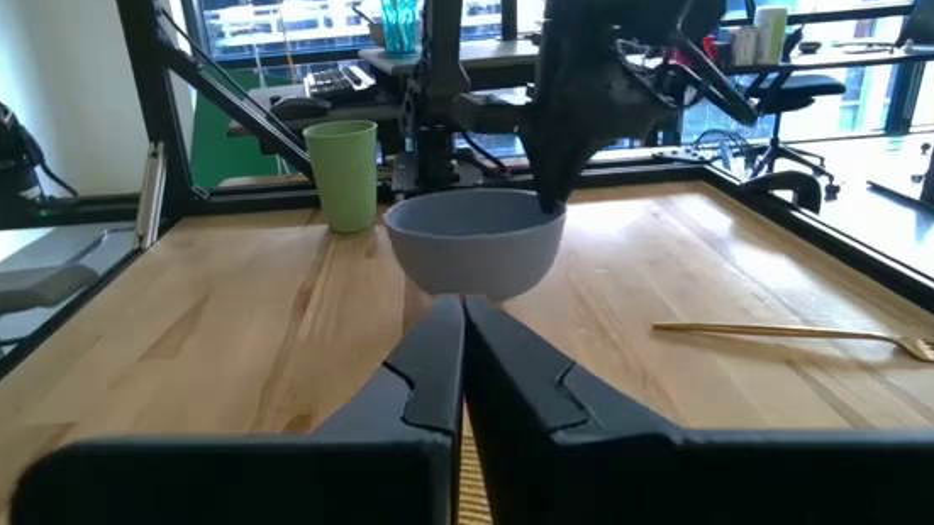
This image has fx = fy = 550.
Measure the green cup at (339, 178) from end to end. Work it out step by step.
Actual size ≈ 13.8 cm
Edge pixels: (339, 122), (339, 232)
Size in the image = 232 − 122 = 110 px
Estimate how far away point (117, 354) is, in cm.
45.0
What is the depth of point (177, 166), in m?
0.75
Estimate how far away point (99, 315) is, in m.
0.52
